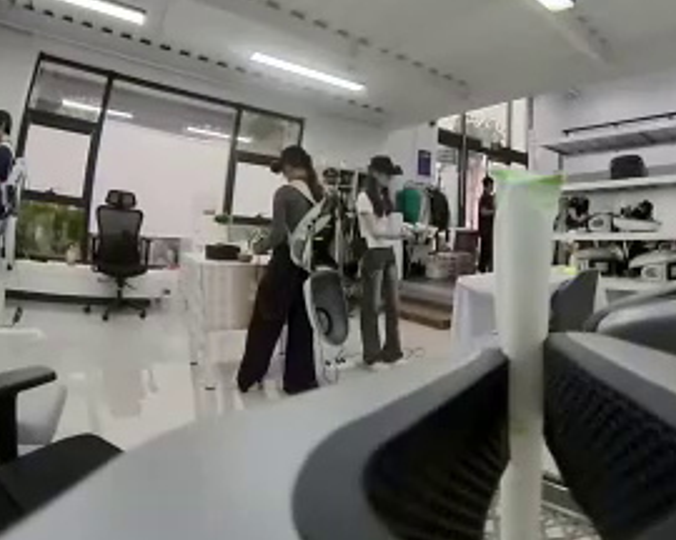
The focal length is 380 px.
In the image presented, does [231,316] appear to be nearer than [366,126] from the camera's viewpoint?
Yes

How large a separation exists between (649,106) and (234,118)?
558.3 cm

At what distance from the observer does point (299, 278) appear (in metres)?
2.280

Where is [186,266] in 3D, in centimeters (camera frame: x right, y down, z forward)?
(-93.6, 0.2, 254.2)

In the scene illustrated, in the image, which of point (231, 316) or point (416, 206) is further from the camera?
point (416, 206)

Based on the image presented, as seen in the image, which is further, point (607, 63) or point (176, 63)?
point (176, 63)

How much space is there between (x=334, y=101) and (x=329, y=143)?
22.06 inches

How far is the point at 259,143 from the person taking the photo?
456.5 cm

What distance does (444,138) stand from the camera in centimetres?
483.8

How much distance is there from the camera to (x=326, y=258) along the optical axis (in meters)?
2.283

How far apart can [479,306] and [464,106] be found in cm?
291.5

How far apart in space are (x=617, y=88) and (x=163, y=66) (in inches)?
233.86

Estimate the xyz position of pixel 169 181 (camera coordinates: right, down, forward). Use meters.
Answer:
(-1.832, -0.845, 4.214)

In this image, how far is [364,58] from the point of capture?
10.674ft

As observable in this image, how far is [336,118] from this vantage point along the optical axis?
15.707ft

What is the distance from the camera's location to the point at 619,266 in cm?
234.0

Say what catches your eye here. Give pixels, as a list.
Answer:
- straw (517, 353)

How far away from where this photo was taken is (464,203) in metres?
4.964
